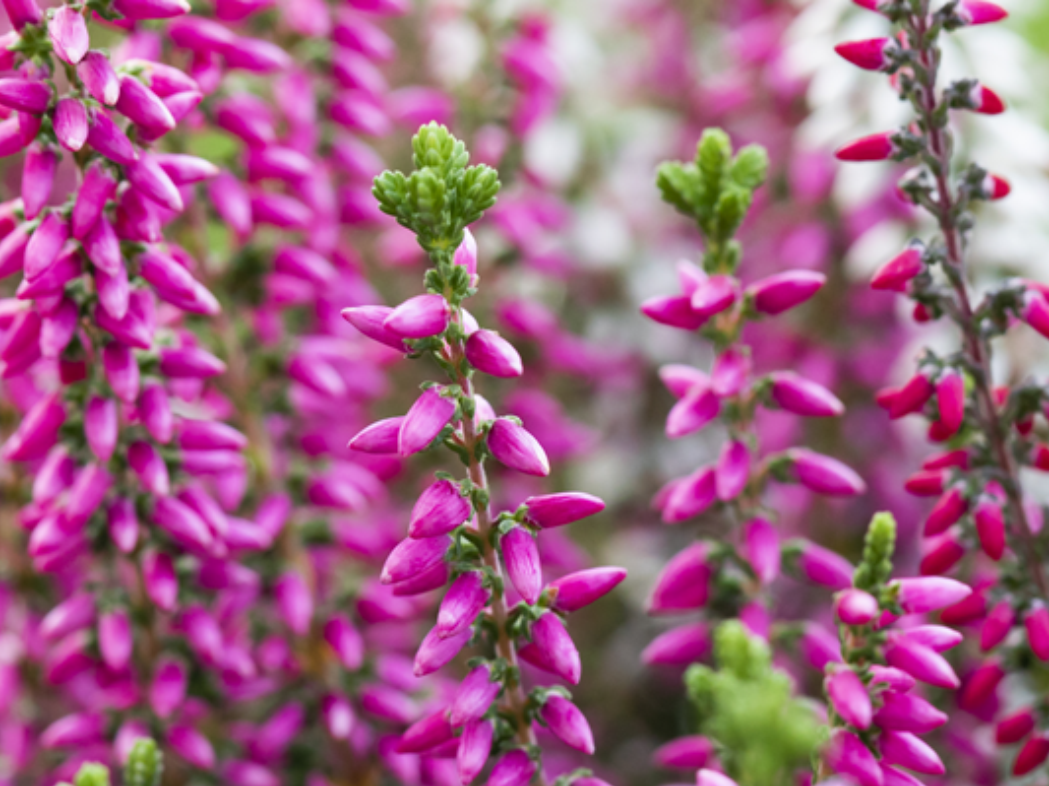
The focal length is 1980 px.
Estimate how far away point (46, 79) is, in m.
0.125
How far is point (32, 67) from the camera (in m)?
0.126
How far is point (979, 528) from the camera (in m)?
0.129
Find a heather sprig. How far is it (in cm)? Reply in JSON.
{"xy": [735, 402], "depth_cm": 13.6}
